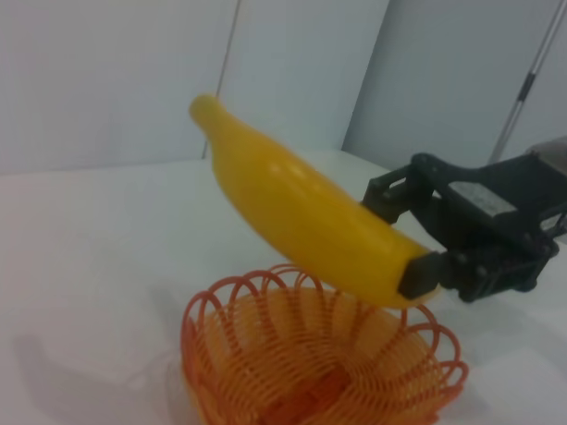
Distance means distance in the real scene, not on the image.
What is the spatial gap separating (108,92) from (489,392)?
1.382 ft

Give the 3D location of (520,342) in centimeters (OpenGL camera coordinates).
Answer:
(19.8, -10.9, -47.6)

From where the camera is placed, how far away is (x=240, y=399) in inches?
11.18

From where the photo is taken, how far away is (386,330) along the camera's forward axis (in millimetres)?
361

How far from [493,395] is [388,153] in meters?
0.674

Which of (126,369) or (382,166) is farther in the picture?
(382,166)

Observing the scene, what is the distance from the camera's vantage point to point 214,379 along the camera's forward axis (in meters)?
0.278

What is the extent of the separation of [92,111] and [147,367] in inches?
12.34

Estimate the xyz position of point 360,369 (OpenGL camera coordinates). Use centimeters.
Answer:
(4.6, -9.5, -34.0)

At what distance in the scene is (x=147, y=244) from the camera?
450mm

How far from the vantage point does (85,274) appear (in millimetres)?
381

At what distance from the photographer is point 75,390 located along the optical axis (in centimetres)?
27.9

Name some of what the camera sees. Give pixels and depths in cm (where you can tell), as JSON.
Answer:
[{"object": "basket", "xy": [226, 331], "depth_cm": 30.0}, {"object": "banana", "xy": [304, 211]}]

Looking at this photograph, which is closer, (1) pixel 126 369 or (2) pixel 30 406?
(2) pixel 30 406

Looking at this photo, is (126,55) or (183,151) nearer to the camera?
(126,55)

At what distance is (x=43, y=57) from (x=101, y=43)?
5.9 cm

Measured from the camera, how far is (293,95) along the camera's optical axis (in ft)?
2.713

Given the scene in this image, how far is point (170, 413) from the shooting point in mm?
282
